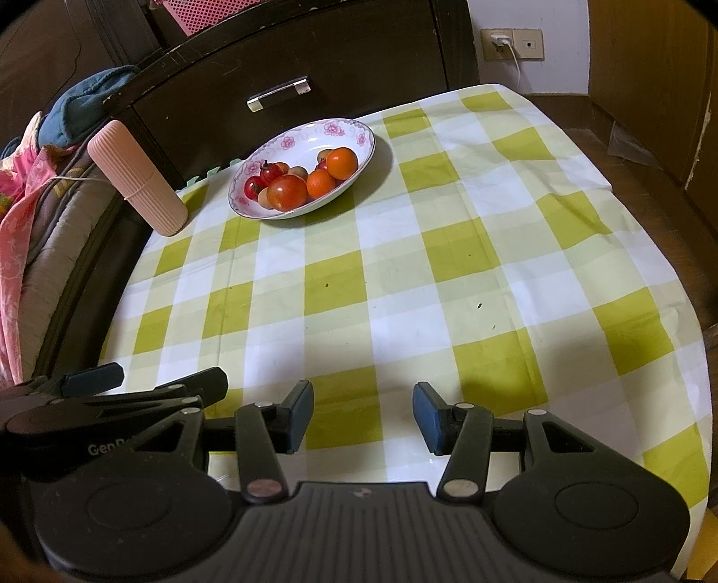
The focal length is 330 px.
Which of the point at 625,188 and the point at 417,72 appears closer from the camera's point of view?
the point at 417,72

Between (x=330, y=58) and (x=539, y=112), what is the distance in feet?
0.911

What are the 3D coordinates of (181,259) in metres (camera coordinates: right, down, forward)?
(-0.231, -0.067, 0.382)

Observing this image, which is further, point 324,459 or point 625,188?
point 625,188

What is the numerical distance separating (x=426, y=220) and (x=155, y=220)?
0.357 meters

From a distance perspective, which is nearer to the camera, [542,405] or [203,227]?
[542,405]

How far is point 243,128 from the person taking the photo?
0.431 metres

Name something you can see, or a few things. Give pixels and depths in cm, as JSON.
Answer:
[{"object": "wall socket", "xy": [529, 49], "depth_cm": 57.9}]

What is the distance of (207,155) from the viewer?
46.3 cm

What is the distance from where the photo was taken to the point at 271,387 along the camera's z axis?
257 millimetres

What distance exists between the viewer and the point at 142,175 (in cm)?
33.3

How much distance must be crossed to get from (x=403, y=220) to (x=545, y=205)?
5.37 inches

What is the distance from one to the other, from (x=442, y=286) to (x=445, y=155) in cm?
17.5

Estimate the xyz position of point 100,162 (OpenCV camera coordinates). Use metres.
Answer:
(-0.322, -0.185, 0.288)

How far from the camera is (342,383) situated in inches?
9.54

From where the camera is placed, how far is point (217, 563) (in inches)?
1.41

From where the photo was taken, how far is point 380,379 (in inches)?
9.27

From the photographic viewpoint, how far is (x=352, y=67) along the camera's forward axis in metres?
0.360
